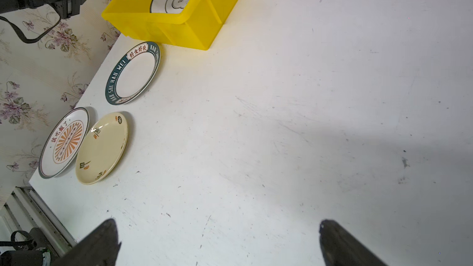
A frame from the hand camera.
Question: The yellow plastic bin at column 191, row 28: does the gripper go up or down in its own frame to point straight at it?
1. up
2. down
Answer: 1

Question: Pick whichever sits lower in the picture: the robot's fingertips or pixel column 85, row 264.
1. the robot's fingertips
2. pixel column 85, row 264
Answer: 2

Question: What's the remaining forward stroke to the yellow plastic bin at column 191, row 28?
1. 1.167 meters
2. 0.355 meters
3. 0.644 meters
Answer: 2

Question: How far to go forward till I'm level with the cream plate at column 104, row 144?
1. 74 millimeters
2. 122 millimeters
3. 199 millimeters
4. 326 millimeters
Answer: 4

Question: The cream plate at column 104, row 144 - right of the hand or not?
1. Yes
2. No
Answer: 2

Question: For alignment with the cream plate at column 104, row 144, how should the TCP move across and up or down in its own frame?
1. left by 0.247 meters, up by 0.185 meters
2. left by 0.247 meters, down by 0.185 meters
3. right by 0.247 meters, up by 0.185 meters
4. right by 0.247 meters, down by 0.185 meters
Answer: 2

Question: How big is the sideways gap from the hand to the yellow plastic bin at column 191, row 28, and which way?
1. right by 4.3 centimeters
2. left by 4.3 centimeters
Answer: 2

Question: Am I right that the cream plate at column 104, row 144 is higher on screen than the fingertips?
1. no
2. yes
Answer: 2

